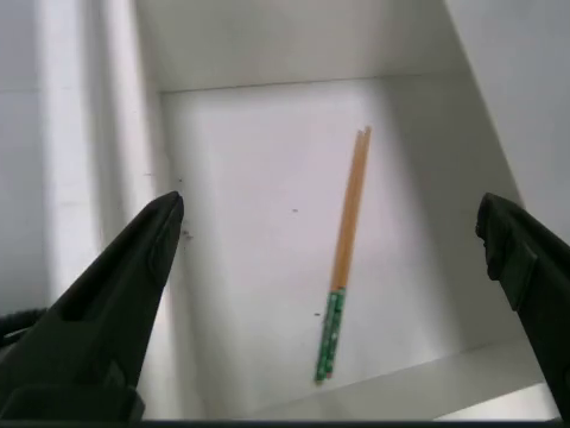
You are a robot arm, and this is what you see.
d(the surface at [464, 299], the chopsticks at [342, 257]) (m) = 0.113
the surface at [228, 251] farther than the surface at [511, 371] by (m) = 0.096
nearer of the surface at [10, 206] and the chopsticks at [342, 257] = chopsticks at [342, 257]
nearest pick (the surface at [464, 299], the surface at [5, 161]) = surface at [464, 299]
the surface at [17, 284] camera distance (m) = 0.631
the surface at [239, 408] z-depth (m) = 0.292
